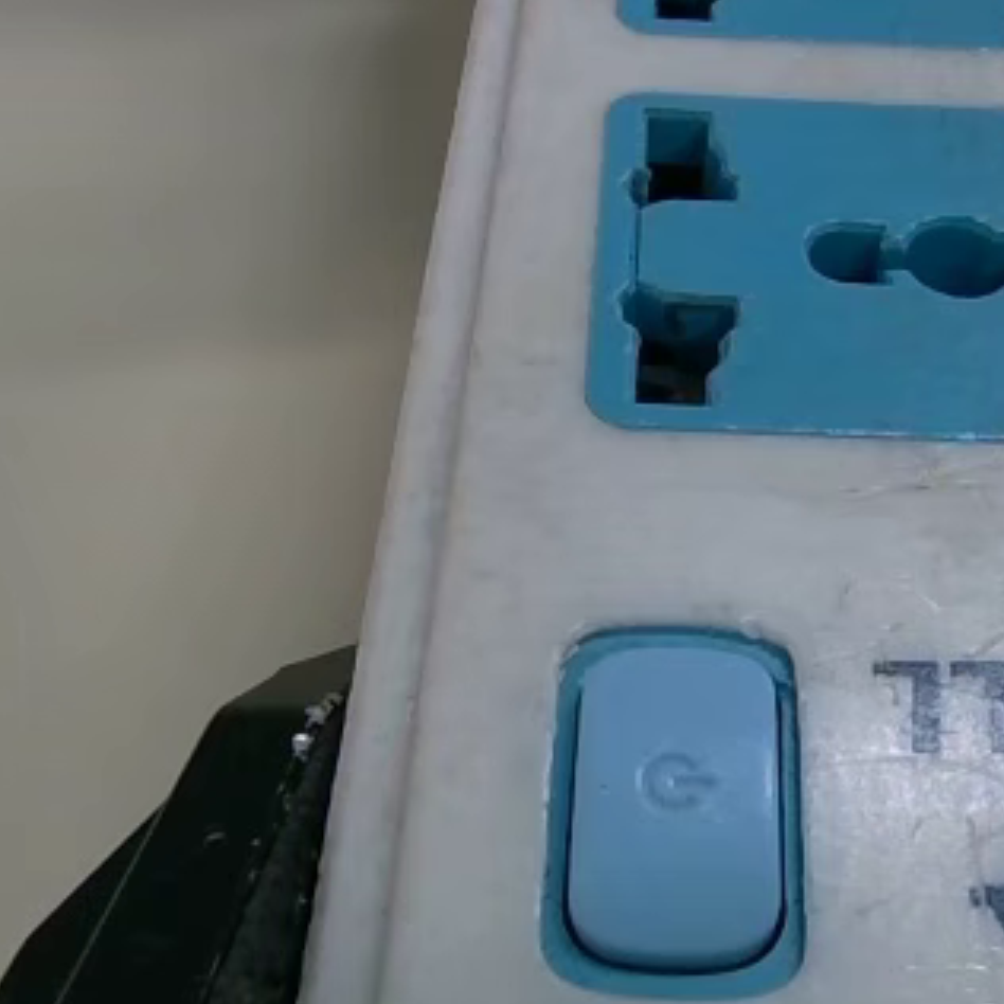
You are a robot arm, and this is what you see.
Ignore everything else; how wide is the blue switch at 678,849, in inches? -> 0.4
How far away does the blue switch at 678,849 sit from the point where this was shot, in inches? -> 2.5
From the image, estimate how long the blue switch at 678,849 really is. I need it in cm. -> 1.8
